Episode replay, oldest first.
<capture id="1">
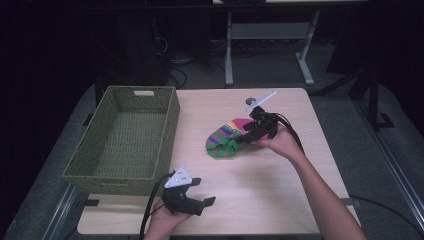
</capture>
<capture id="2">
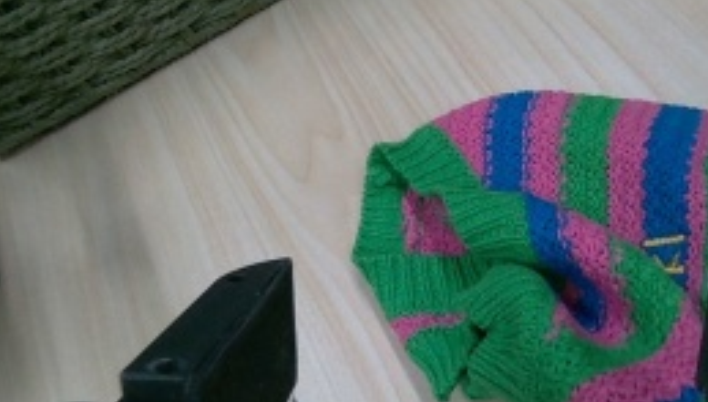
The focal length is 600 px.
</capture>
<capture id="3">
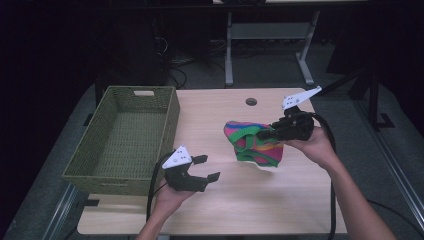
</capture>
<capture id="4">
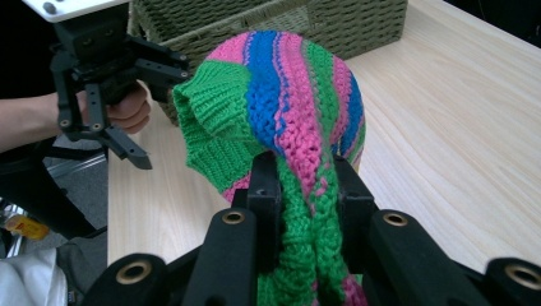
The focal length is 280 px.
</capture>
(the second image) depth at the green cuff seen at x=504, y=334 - 16.4 cm
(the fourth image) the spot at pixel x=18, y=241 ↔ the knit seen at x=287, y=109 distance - 143.0 cm
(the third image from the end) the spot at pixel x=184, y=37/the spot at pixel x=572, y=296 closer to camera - the spot at pixel x=572, y=296
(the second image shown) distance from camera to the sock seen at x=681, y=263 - 17.4 cm
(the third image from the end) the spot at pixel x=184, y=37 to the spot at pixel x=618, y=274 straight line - 23.7 cm
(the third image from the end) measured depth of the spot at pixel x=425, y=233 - 21.4 cm
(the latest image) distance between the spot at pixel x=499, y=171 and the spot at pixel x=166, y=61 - 34.8 cm
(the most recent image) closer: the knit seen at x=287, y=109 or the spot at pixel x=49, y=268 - the knit seen at x=287, y=109
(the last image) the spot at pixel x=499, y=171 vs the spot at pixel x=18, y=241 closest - the spot at pixel x=499, y=171
